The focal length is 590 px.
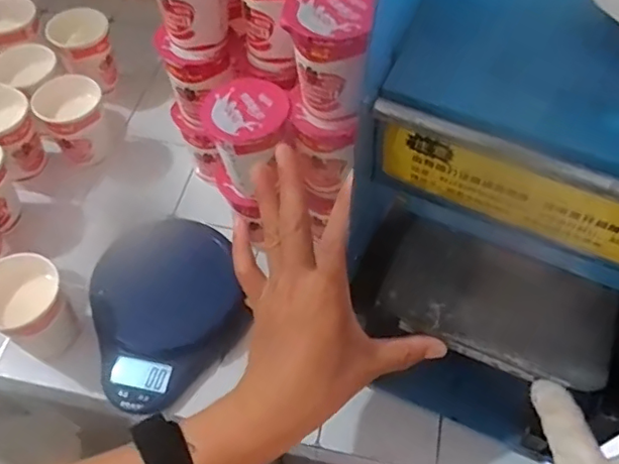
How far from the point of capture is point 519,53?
278 millimetres

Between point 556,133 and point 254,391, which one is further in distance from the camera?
point 254,391

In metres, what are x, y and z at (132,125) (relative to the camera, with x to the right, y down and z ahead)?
(-0.212, -0.128, 0.707)

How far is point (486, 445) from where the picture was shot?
1.582 ft

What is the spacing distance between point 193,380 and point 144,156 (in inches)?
10.75

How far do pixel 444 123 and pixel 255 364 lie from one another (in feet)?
0.67

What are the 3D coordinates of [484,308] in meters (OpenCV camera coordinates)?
(0.124, 0.054, 0.416)

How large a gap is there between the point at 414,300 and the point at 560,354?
0.338 feet

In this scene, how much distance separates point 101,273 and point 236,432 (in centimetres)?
25.6

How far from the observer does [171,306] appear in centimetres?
51.5

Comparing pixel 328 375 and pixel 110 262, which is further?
pixel 110 262

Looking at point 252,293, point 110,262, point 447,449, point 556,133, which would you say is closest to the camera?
point 556,133

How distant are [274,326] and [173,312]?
15.5cm

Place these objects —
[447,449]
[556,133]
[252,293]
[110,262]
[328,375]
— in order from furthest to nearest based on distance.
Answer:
[110,262], [447,449], [252,293], [328,375], [556,133]

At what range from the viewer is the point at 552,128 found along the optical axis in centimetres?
26.8

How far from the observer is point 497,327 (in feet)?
1.33

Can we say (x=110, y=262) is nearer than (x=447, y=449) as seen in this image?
No

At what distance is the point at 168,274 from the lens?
0.52 meters

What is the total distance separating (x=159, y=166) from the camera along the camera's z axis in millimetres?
660

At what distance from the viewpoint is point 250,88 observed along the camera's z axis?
0.48 meters

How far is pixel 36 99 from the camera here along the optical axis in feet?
2.02

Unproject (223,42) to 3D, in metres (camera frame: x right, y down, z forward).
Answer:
(-0.074, -0.164, 0.511)

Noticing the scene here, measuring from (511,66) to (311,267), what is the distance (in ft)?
0.56
